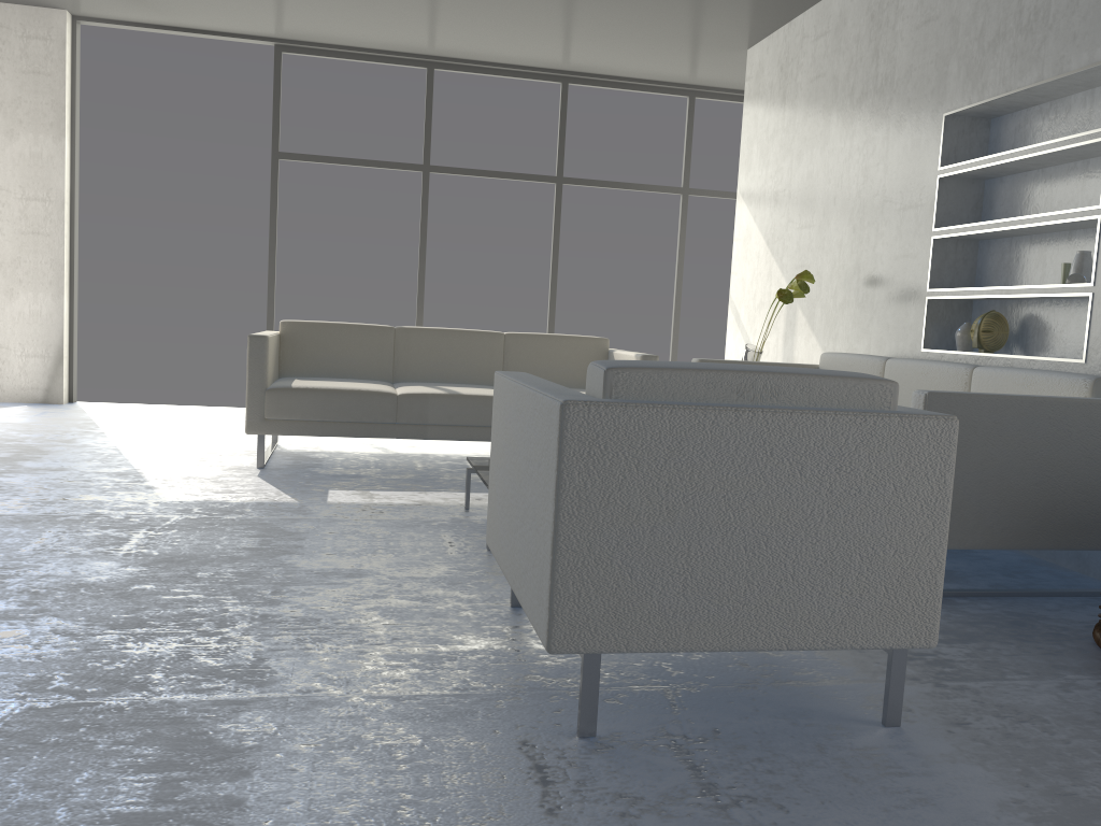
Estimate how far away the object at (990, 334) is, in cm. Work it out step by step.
Endpoints: (990, 310), (990, 352)
True size ≈ 16.9 cm
Size in pixels = 352 - 310 = 42 px
Focal length ≈ 950 px
Distance = focal length * true size / size in pixels = 950 * 16.9 / 42 = 382.3 cm
